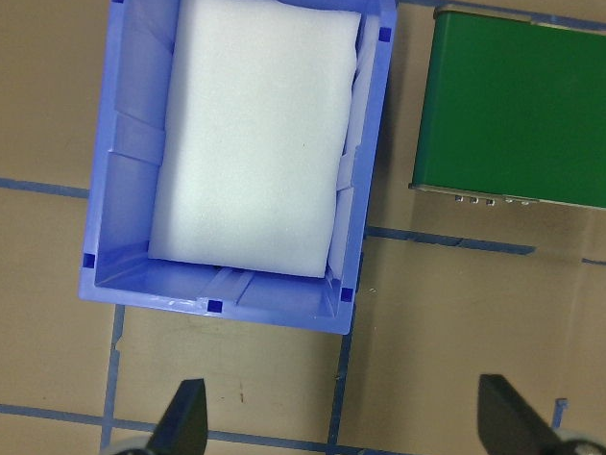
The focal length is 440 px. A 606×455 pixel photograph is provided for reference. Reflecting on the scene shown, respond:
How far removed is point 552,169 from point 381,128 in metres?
0.162

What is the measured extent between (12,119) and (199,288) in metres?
0.281

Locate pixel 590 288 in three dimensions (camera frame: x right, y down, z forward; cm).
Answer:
(30.3, 6.4, 46.7)

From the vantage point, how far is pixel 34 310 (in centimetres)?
46.8

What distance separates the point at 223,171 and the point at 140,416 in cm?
27.7

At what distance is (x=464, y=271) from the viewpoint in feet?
1.527

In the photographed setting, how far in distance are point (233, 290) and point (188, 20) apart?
25.5 cm

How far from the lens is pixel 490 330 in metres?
0.469

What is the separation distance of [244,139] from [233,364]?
9.23 inches

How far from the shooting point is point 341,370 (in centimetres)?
47.2

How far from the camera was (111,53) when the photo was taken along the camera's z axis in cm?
31.8

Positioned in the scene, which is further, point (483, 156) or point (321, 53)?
point (321, 53)

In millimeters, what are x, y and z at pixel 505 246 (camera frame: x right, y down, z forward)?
(212, 20, 464)

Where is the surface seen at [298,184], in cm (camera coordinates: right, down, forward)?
(-0.5, -4.2, 42.7)

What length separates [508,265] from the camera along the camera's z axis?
0.465m

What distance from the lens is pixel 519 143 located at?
388 millimetres

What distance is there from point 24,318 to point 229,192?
26.1 centimetres

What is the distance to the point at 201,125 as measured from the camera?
1.385 ft

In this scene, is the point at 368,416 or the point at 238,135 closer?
the point at 238,135

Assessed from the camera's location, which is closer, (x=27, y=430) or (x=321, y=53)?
(x=321, y=53)

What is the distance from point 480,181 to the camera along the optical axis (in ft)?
1.276
